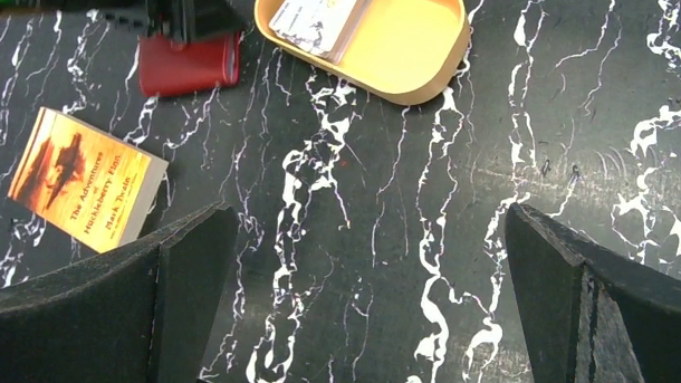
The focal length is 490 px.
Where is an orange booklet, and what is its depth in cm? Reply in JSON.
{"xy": [87, 179], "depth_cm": 48.9}
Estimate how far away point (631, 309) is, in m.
0.074
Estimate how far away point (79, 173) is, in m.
0.494
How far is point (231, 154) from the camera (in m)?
0.463
